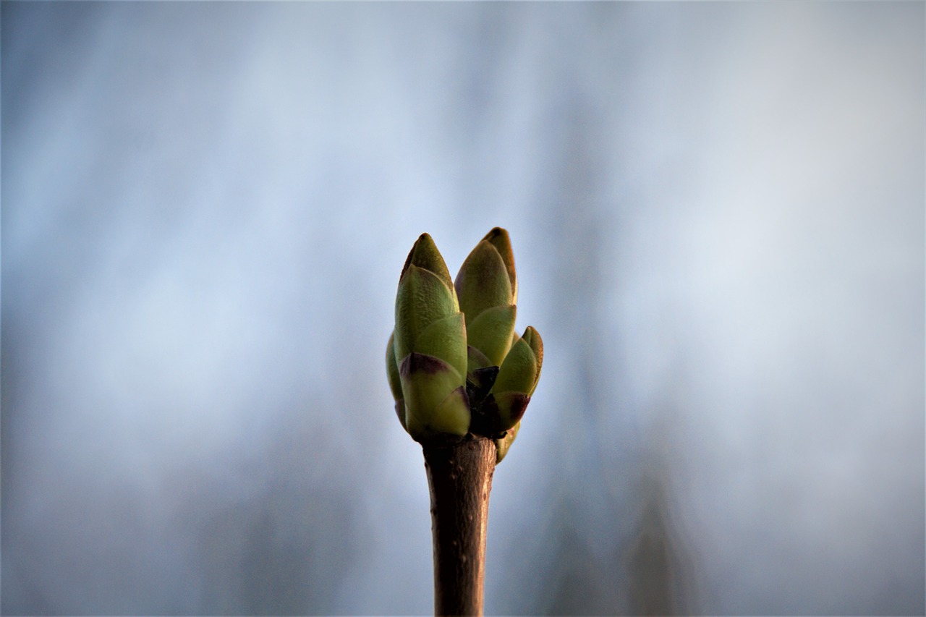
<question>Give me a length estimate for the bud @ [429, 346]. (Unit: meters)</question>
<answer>0.013</answer>
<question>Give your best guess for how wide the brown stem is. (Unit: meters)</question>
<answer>0.004</answer>
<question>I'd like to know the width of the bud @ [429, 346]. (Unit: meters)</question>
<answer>0.005</answer>
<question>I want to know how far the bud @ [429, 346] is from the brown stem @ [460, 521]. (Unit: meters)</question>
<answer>0.012</answer>
